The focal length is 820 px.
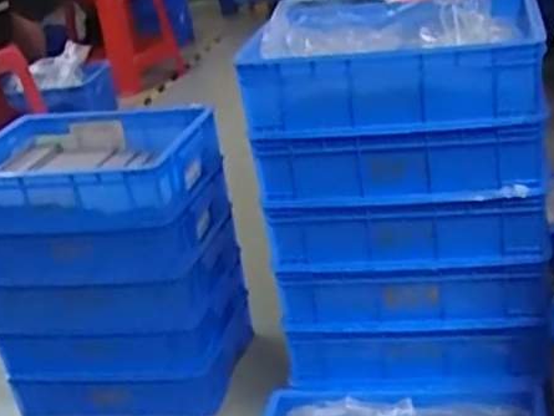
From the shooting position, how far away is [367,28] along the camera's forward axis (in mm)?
1224

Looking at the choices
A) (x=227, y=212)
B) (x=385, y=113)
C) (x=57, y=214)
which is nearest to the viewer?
(x=385, y=113)

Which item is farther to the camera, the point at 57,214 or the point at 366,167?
the point at 57,214

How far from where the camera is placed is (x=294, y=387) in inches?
48.77

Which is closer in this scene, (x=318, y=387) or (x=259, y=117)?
(x=259, y=117)

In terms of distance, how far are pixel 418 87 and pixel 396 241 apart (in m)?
0.222

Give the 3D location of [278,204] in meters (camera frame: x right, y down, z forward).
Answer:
(0.003, -0.004, 1.151)

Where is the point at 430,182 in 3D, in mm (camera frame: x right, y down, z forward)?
(203, -34, 1076)

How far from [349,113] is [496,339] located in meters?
0.390

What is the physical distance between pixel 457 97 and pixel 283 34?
11.42 inches

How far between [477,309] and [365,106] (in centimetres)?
33.4

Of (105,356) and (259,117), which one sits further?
(105,356)

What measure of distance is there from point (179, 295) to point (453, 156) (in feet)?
1.915

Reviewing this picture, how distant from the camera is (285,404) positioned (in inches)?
48.61

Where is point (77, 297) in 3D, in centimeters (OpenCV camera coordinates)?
(-33.4, 15.0, 146.3)

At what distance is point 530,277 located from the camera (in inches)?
43.71

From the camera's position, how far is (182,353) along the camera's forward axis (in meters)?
1.454

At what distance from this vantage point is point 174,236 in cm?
140.3

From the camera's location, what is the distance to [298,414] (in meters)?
1.213

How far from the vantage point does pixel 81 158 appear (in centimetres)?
164.4

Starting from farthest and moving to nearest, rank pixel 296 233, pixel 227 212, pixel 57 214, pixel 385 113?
pixel 227 212
pixel 57 214
pixel 296 233
pixel 385 113

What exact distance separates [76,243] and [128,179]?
16.4cm

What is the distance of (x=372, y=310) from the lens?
3.919 feet
